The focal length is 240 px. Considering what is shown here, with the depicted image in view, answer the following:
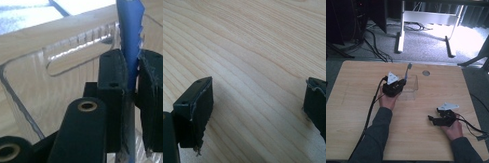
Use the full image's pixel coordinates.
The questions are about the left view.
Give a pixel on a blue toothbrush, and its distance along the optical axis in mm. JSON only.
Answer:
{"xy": [129, 18], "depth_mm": 90}

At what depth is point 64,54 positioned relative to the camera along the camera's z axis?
14.5 cm

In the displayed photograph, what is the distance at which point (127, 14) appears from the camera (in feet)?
0.292

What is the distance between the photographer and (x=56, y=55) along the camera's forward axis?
14.2cm

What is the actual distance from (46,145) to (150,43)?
0.413 ft

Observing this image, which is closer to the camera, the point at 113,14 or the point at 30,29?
the point at 30,29

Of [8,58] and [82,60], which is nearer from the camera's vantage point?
[82,60]

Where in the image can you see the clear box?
(40, 79)

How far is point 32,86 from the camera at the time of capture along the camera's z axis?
5.65 inches

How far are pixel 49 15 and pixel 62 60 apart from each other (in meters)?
1.481

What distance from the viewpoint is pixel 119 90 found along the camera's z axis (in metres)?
0.076

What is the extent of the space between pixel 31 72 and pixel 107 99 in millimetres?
71

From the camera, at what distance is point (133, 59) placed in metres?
0.096

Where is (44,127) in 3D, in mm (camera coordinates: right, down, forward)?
(-25, 32, 172)

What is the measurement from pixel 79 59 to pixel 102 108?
0.287 feet

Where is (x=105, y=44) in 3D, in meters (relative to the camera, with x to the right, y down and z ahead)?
(0.017, -0.026, 0.163)

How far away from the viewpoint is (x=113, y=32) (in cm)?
16.2

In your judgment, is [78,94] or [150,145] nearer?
[150,145]

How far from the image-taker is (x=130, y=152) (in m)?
0.091
